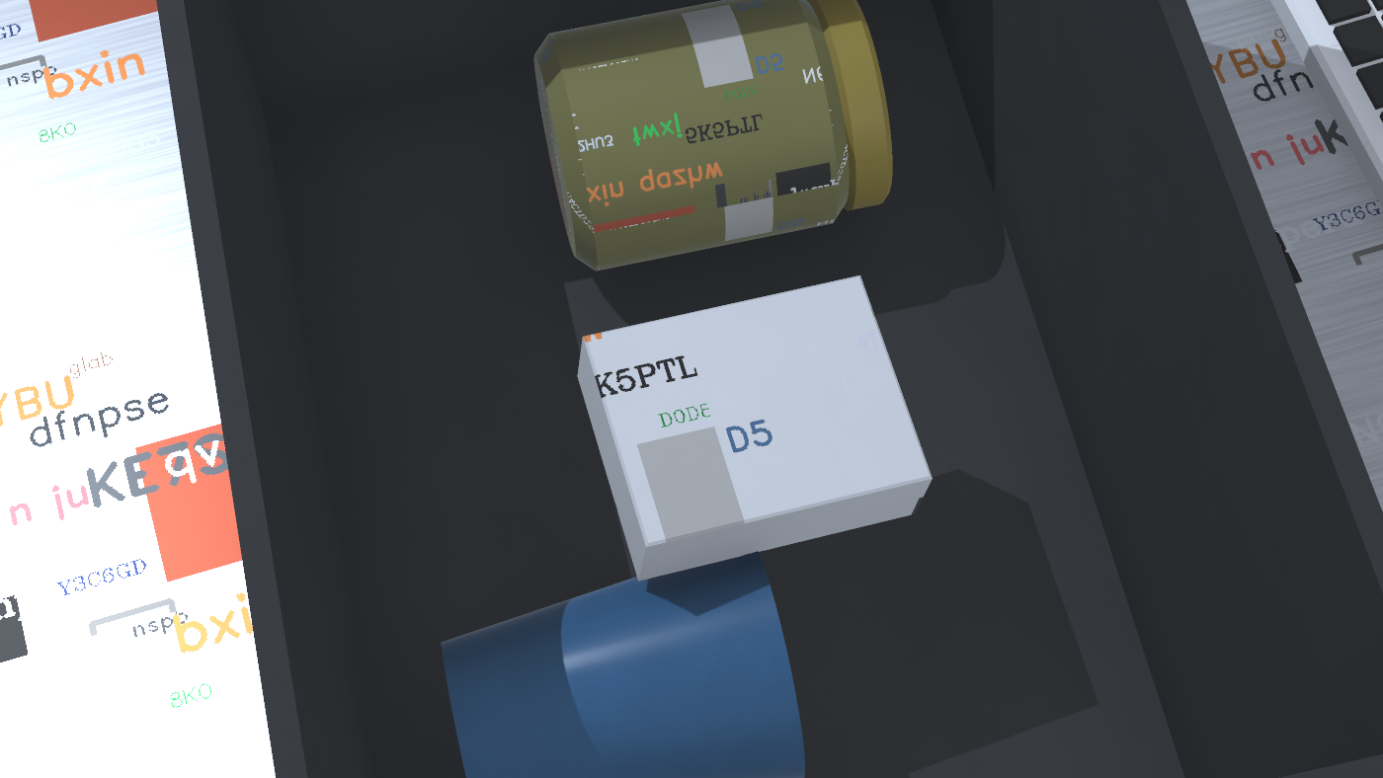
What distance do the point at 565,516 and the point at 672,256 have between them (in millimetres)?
105

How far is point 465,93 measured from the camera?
34.31 inches

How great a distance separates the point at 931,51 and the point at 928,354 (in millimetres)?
124

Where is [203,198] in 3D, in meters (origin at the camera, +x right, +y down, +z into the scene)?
(-0.121, -0.047, 0.600)

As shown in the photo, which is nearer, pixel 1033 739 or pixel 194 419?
pixel 1033 739

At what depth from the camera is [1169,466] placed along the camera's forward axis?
2.305ft

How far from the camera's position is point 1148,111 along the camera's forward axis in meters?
0.652

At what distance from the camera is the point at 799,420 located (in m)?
0.709

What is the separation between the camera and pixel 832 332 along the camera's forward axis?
2.369ft

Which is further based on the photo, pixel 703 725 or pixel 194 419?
pixel 194 419

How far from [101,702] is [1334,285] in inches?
17.25

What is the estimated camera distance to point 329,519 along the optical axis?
772mm

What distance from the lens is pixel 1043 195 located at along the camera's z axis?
782 mm

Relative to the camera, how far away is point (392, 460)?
80.7 cm

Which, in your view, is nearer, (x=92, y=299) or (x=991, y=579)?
(x=991, y=579)

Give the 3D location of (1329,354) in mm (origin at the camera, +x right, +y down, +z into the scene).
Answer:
(218, -12, 825)

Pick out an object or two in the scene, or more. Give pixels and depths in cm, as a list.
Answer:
- jar [712, 125]: 77.6 cm
- box [751, 427]: 70.7 cm

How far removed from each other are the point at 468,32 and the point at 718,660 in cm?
26.5
